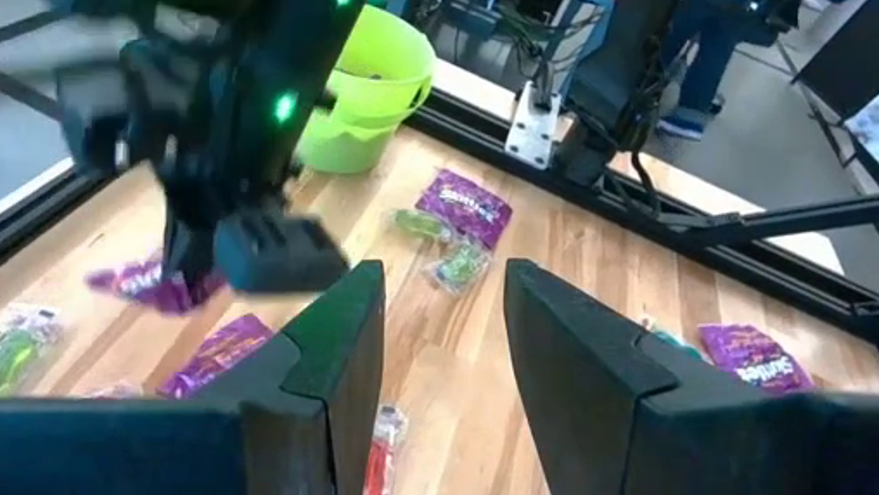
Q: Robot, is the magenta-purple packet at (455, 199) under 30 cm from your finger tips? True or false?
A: False
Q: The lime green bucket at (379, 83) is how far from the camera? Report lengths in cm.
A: About 45.6 cm
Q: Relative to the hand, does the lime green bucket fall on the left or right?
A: Left
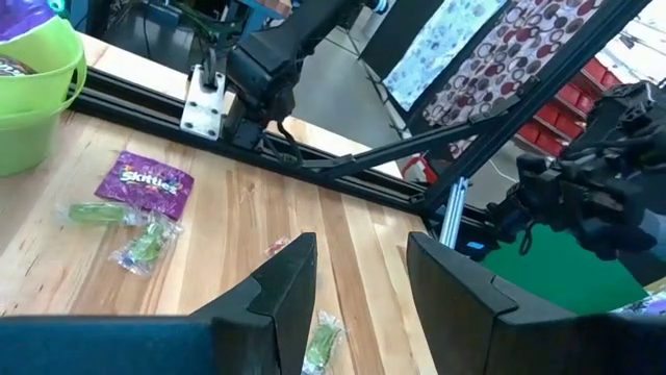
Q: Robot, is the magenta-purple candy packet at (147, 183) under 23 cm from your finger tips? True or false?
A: False
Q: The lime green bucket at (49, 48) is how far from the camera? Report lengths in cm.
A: About 31.6 cm
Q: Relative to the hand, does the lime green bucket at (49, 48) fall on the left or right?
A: Left
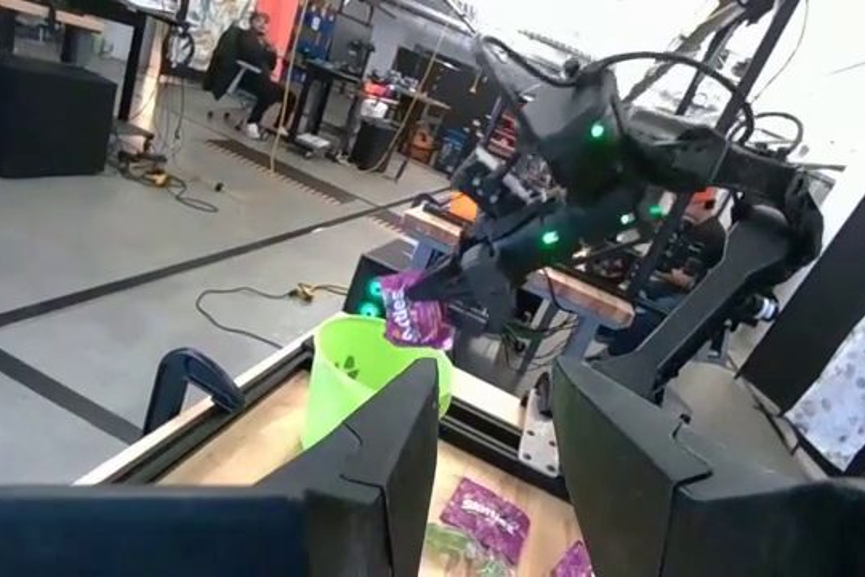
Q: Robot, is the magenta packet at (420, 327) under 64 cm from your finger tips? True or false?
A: True
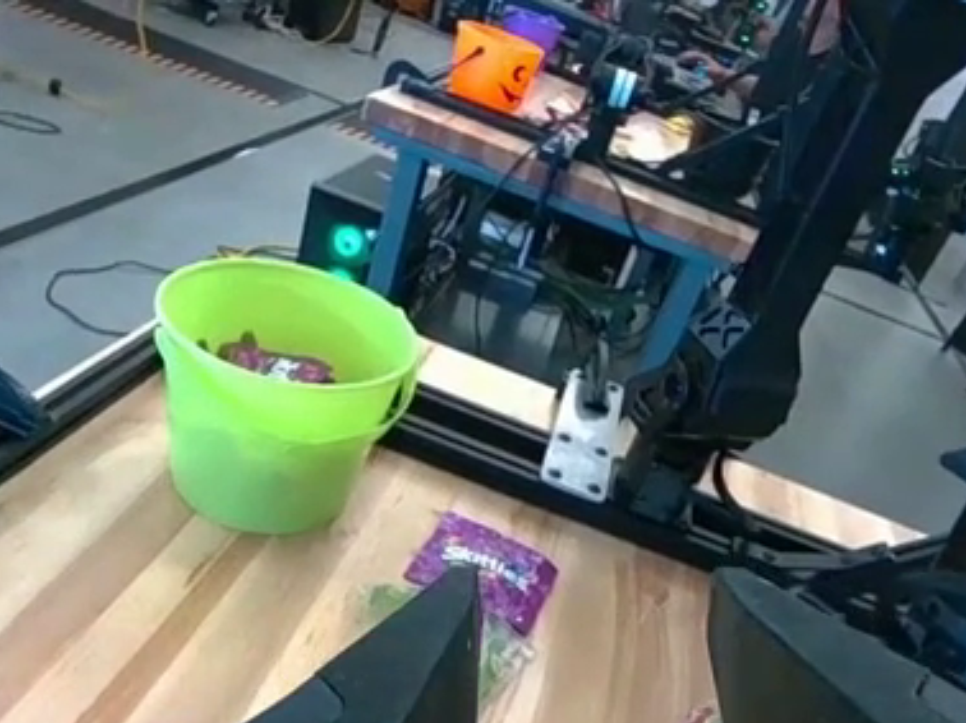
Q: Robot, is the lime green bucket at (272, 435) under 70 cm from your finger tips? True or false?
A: True
